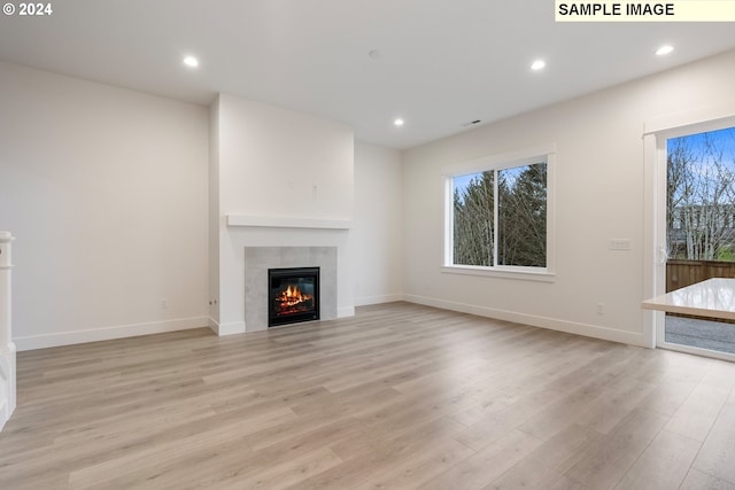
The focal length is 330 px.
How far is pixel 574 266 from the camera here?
413cm

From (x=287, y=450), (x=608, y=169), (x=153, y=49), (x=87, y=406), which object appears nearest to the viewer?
(x=287, y=450)

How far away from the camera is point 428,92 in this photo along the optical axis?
4.04 metres

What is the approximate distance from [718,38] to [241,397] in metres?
4.96

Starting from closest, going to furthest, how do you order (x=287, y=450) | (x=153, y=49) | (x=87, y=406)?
1. (x=287, y=450)
2. (x=87, y=406)
3. (x=153, y=49)

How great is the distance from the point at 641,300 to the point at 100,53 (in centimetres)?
605

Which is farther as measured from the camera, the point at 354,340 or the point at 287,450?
the point at 354,340

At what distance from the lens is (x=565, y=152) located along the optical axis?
13.8 ft

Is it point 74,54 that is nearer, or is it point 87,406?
point 87,406

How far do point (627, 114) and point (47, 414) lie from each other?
5.81 m

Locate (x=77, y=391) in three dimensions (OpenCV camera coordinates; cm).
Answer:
(-218, 111, 249)

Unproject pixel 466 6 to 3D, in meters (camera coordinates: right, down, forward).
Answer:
(0.76, -1.83, 2.54)

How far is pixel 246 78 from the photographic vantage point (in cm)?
370

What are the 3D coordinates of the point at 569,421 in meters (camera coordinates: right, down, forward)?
(1.27, 1.11, 2.09)

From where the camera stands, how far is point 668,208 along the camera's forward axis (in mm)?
3537

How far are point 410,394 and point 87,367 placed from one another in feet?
9.39

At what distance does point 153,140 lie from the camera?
4.12m

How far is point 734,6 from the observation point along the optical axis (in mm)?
2623

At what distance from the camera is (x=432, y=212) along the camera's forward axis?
6.01 metres

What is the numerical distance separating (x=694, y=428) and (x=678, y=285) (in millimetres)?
2098

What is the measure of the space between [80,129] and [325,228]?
3.03 meters

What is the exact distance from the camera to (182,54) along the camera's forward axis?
3.21 meters
